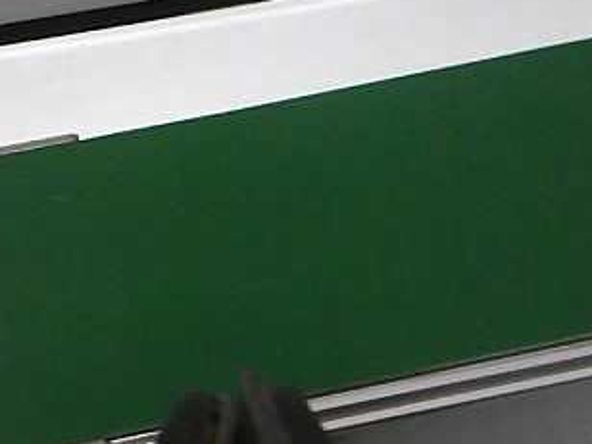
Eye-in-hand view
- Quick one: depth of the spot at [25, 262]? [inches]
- 14 in
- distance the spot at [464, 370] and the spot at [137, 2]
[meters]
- 0.36 m
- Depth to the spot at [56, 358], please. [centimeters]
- 32 cm
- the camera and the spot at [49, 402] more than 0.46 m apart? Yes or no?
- No
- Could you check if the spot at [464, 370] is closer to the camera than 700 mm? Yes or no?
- Yes
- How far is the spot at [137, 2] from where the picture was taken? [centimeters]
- 58 cm
